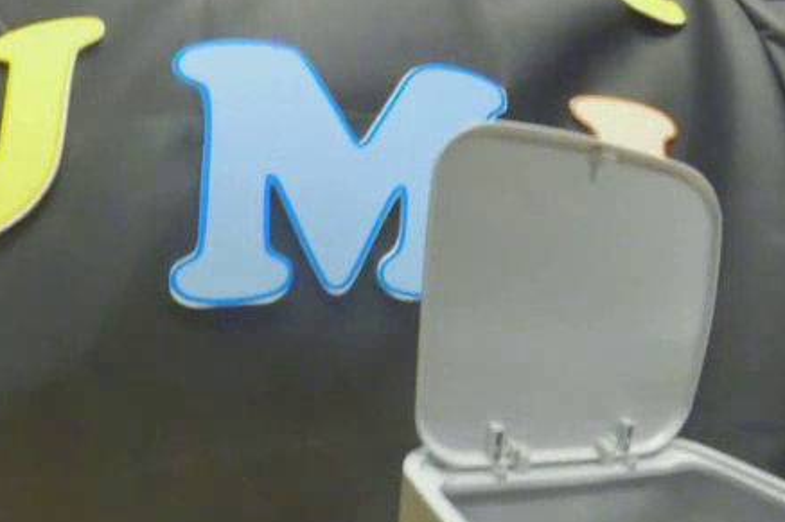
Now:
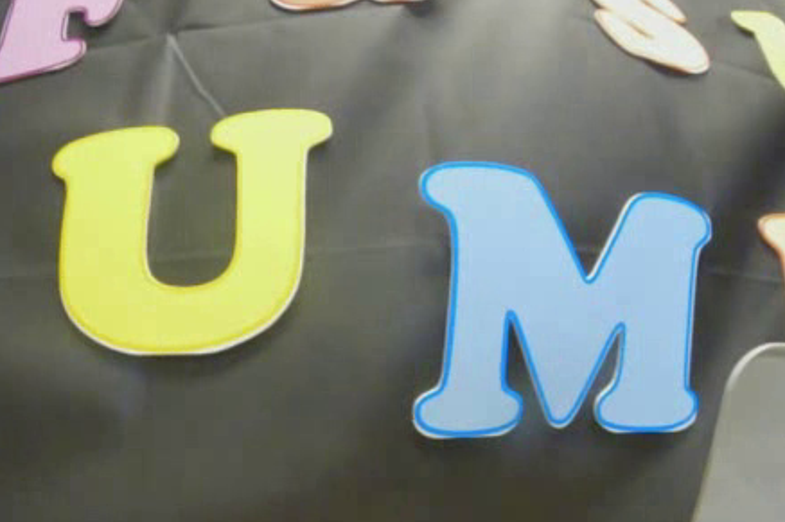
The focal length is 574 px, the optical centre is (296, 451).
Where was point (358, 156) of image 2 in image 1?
[128, 52]
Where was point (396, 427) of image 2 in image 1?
[155, 302]
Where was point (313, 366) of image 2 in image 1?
[69, 252]
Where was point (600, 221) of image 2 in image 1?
[376, 91]
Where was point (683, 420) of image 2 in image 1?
hidden
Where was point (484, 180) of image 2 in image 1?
[241, 54]
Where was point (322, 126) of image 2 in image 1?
[94, 29]
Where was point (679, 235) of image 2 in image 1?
[468, 104]
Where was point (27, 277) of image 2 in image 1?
out of view
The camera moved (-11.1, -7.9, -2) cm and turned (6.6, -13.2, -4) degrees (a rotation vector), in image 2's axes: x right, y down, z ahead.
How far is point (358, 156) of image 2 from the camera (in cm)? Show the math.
Same point in image 1: (128, 52)
Lens distortion: too large to triangulate
Estimated depth ≈ 59.1 cm
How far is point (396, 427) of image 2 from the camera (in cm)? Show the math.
Same point in image 1: (155, 302)
Lens distortion: too large to triangulate
Estimated depth ≈ 62.6 cm
